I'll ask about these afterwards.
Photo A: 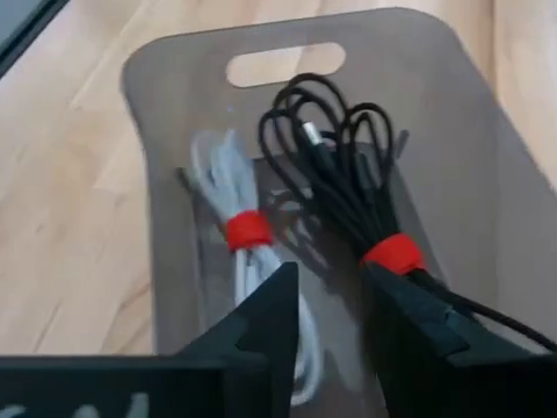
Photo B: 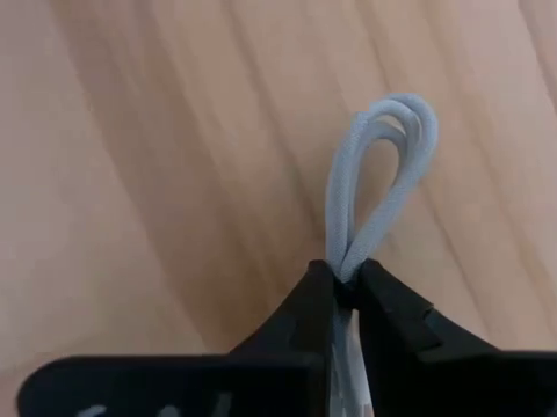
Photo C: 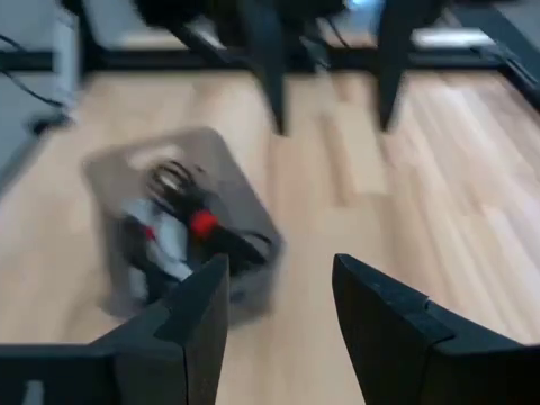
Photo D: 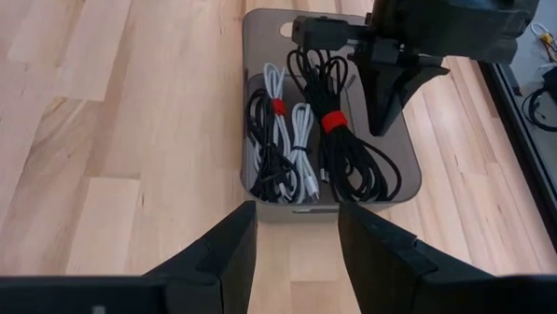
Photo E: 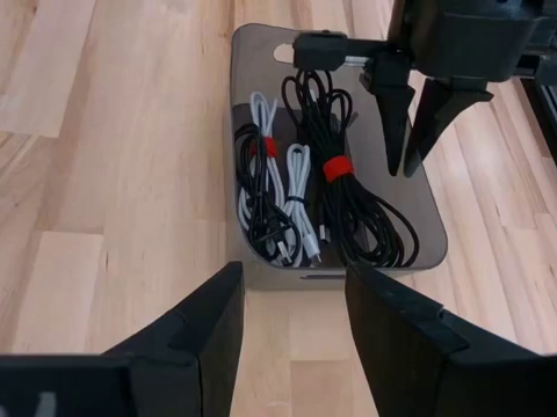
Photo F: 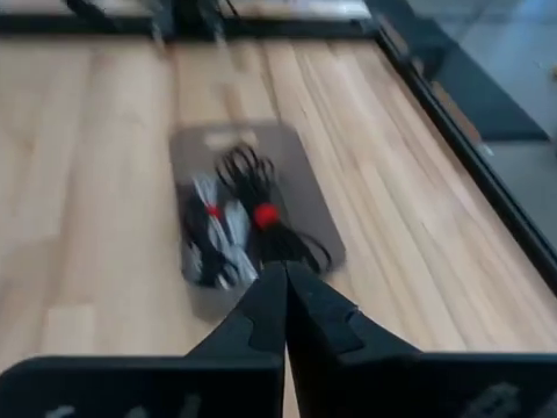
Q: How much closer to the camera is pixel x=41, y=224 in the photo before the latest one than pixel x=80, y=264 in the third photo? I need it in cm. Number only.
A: 10
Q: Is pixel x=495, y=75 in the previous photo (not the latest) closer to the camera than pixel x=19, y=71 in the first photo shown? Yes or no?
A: Yes
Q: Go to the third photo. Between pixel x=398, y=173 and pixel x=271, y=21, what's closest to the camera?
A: pixel x=271, y=21
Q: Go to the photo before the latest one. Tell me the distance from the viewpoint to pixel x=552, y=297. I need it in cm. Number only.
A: 36
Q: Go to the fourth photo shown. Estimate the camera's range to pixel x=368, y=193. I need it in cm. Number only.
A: 26
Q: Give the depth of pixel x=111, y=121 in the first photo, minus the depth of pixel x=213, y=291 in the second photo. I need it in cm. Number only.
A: 12
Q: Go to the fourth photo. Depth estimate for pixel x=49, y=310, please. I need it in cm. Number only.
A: 3
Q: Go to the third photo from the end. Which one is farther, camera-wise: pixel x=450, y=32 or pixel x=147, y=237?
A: pixel x=147, y=237
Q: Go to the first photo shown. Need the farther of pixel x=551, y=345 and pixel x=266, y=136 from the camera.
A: pixel x=266, y=136
